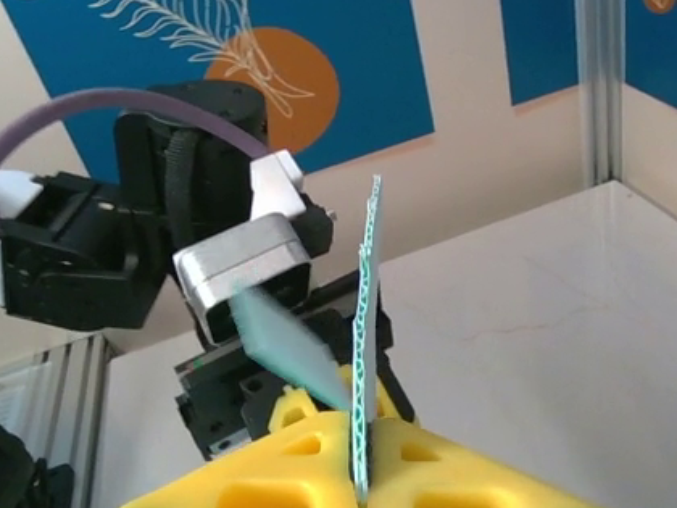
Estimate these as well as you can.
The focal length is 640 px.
* **the silver bracket at pixel (240, 247) compared to the surface at (334, 16), nearer:** The silver bracket at pixel (240, 247).
* **the surface at (463, 195) z-depth:** 86.3cm.
* **camera range to the surface at (444, 384):** 63.3cm.
* **the surface at (145, 245) depth estimate:** 32.1cm.
* **camera depth of the surface at (376, 4):** 69.7cm.
